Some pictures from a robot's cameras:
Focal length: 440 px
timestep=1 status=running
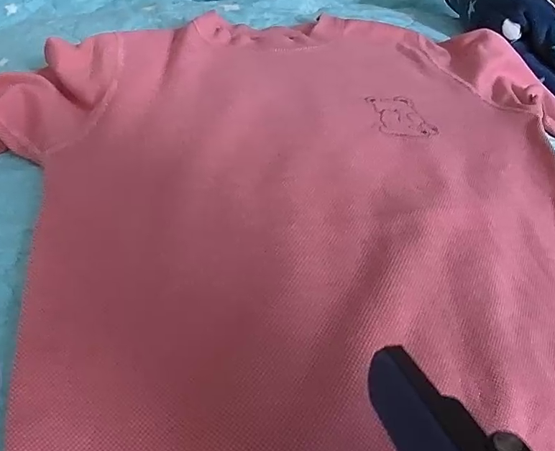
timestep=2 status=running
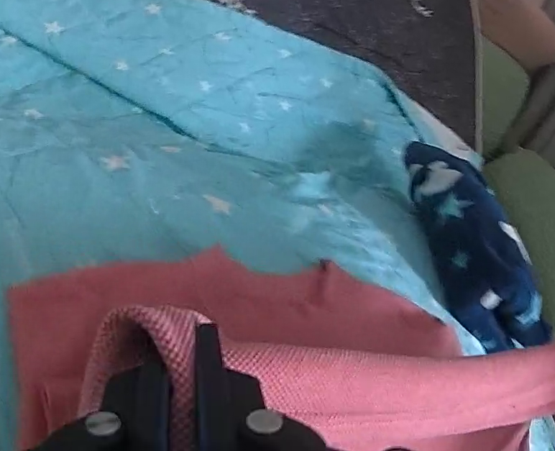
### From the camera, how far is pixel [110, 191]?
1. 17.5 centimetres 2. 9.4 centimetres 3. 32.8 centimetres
3

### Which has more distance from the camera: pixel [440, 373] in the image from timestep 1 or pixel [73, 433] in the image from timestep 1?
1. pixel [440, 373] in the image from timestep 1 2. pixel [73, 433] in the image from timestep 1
1

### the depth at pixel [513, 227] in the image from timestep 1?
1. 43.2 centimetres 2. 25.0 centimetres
2

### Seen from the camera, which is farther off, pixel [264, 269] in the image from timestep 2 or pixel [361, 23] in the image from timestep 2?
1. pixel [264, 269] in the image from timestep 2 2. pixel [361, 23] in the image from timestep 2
2

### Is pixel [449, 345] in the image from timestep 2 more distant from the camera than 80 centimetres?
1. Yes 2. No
2

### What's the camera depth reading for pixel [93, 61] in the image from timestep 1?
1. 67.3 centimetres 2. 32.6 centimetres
2

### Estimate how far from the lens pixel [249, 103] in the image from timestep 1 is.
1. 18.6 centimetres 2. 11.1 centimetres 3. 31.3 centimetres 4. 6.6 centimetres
3

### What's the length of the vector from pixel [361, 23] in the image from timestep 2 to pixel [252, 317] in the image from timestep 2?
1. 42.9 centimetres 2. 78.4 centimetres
2

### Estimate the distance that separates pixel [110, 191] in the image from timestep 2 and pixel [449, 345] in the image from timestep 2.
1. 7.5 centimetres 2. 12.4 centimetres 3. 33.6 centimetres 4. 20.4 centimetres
3

